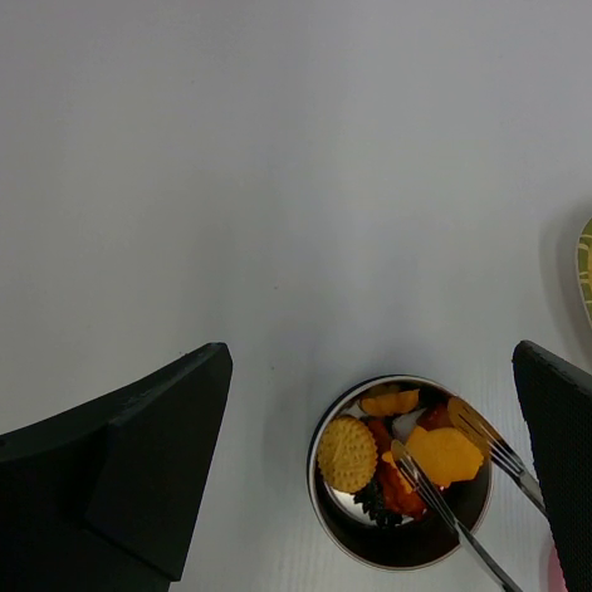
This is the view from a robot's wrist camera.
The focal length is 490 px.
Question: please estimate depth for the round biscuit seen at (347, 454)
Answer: Roughly 32cm from the viewpoint.

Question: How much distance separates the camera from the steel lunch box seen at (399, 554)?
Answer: Depth: 31cm.

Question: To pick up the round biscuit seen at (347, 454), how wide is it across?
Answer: 4cm, roughly.

